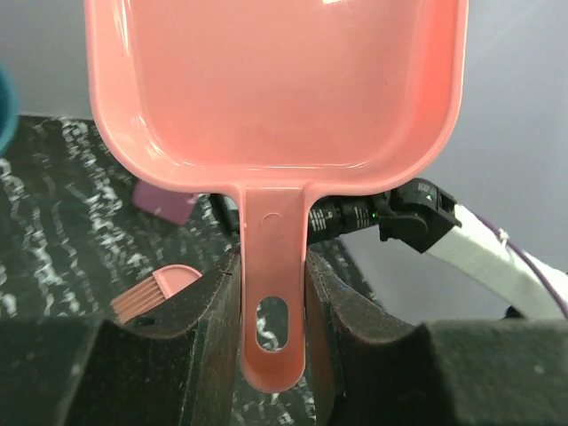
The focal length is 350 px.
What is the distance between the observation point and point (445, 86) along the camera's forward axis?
13.0 centimetres

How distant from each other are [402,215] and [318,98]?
0.280m

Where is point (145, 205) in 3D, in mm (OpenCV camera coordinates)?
(-243, -19, 642)

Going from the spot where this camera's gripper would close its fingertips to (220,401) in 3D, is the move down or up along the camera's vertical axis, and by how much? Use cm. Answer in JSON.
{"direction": "down", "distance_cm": 2.7}

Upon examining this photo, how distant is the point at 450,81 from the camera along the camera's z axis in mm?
128

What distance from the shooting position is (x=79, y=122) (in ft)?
2.198

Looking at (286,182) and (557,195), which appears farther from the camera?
(557,195)

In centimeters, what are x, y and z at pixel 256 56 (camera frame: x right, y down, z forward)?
(-0.9, -7.0, 15.1)

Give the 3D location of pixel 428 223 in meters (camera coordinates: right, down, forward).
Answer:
(0.173, 0.008, 0.398)

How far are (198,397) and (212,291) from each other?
0.033 m

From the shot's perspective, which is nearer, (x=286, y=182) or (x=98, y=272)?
(x=286, y=182)

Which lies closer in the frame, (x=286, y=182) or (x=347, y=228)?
(x=286, y=182)

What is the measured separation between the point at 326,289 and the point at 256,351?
0.061 meters

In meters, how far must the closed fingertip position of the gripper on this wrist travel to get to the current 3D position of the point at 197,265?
0.528

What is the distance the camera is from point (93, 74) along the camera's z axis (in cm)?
12.5

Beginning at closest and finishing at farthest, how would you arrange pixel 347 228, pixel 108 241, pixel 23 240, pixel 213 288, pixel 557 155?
pixel 213 288, pixel 347 228, pixel 23 240, pixel 108 241, pixel 557 155

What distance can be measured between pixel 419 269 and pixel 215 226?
52.2 centimetres

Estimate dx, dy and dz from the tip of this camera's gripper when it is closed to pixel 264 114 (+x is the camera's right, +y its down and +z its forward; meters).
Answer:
(-0.004, -0.063, 0.004)

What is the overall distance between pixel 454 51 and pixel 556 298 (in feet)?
1.313

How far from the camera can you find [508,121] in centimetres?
71.3

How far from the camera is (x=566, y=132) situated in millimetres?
655

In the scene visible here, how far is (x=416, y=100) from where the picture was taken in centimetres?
14.4

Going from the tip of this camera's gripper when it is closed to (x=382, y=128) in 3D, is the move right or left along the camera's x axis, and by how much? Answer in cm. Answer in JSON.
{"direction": "right", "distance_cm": 4.7}

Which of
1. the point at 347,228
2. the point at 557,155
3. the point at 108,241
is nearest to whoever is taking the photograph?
the point at 347,228

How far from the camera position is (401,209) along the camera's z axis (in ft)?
1.326

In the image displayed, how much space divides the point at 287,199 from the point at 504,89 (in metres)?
0.787

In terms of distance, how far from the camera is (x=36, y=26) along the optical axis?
49.8 cm
